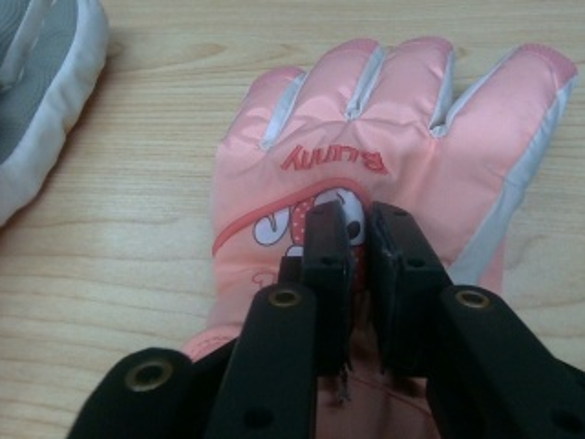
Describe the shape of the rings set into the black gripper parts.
The rings are round.

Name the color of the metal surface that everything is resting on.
It's light wood grain, not metal.

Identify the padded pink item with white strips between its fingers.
It is a padded winter glove.

pixel (465, 74) vs the pink glove at (395, 156), which is further away
pixel (465, 74)

I'd like to know how much farther pixel (525, 171) is than pixel (545, 397) from where the camera is.
6.4 centimetres

